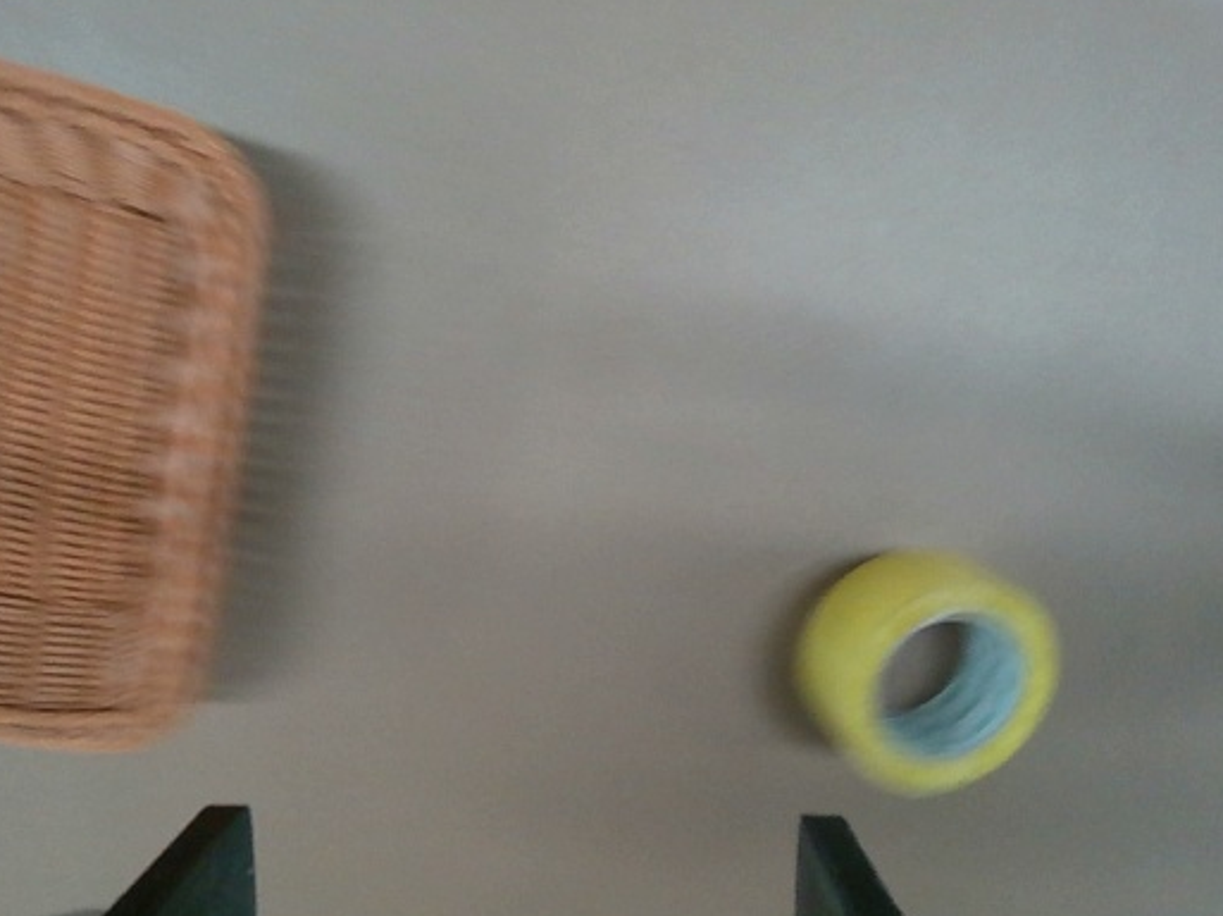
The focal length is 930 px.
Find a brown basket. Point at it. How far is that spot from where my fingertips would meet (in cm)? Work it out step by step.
Where the fingertips would meet: pixel (526, 863), depth ≈ 16.4 cm
Brown basket: pixel (39, 242), depth ≈ 36.4 cm
Forward = object depth - fingertip depth = 36.4 - 16.4 = 20.0 cm
Right of the fingertips ≈ -20.6 cm
Down from the fingertips ≈ -17.0 cm
Straight-line distance = sqrt(forward^2 + right^2 + down^2) = sqrt(20.0^2 + (-20.6)^2 + (-17.0)^2) = 33.4 cm
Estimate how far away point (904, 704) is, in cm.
50.0
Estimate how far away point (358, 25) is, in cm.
36.7
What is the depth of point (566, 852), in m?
0.491
